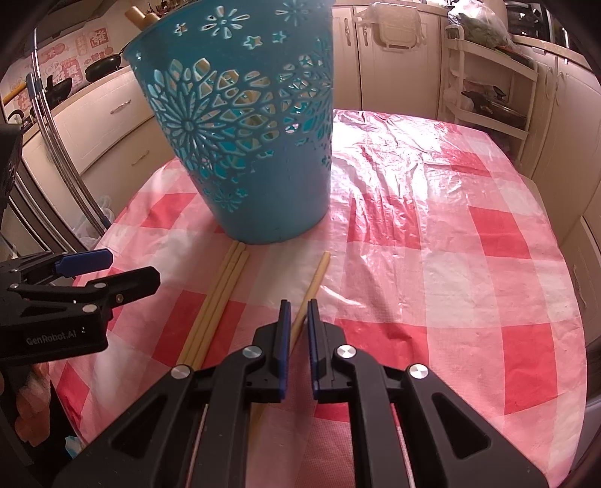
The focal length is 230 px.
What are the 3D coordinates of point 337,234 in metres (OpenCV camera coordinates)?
(0.027, -0.012, 0.165)

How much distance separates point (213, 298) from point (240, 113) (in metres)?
0.112

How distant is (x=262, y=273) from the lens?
15.2 centimetres

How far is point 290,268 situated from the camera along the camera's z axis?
0.152 metres

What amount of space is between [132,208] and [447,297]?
1.111 ft

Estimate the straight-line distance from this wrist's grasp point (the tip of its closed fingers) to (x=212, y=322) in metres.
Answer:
0.057

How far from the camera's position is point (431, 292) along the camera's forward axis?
125mm

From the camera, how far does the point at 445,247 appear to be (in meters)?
0.143

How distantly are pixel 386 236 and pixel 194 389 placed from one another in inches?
5.83

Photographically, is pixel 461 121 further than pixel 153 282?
Yes

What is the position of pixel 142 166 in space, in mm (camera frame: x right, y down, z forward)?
(-886, -476, 1009)

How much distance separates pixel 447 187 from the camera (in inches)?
7.24

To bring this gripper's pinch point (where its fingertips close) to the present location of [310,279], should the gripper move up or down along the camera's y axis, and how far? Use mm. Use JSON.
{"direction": "up", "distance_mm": 19}

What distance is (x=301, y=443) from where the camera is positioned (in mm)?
84

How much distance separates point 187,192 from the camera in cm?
23.6

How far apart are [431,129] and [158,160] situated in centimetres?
139.7

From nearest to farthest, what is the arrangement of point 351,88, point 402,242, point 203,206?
point 402,242, point 203,206, point 351,88

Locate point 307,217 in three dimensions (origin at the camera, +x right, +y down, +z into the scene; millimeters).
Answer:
(4, -24, 162)

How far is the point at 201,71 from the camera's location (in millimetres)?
69

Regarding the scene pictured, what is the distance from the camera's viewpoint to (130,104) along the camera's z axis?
2.485 ft

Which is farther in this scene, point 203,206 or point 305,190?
point 203,206

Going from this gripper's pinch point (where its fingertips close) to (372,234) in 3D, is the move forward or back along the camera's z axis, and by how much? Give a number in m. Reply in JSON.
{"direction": "forward", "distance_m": 0.031}

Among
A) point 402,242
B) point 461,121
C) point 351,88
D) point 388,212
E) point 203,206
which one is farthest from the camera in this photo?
point 351,88

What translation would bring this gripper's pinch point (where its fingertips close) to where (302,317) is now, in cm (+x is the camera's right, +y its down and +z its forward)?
(0.0, 0.1, 0.0)

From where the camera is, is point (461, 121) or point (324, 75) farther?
point (461, 121)

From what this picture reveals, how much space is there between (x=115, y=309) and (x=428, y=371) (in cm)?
21.8

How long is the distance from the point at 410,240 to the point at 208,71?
159 mm
